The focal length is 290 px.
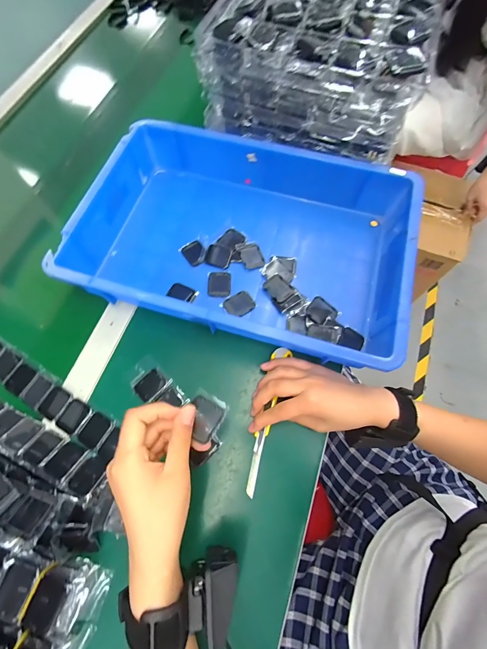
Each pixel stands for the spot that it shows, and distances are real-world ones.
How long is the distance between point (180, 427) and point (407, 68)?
0.492 meters

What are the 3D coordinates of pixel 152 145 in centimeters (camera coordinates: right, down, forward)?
(-14.9, -29.5, 47.5)

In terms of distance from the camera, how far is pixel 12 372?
0.392 m

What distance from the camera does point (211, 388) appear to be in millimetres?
417

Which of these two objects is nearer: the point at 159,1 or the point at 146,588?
the point at 146,588

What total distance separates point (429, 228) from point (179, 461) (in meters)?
0.945

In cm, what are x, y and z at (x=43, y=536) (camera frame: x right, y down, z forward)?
(-20.2, 21.5, 29.3)

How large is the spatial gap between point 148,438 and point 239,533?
0.577 feet

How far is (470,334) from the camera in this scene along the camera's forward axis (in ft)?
3.975

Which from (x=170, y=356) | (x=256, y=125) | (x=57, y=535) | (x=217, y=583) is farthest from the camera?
(x=256, y=125)

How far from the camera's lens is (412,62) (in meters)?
0.355

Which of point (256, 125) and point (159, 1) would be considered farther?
point (159, 1)

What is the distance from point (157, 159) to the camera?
19.55 inches

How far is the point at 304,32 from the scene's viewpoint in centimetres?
40.0

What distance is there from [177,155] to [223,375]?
37.3cm

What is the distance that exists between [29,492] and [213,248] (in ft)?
1.213

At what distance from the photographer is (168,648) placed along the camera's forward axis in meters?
0.211

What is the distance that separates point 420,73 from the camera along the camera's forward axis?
14.32 inches

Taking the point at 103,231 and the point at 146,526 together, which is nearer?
the point at 146,526

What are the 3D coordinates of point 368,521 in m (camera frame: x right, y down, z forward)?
(0.192, 0.304, 0.446)

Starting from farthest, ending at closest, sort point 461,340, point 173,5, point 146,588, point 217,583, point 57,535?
point 461,340
point 173,5
point 57,535
point 217,583
point 146,588

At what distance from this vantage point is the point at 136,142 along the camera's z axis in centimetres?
45.1

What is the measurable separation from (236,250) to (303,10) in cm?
34.8
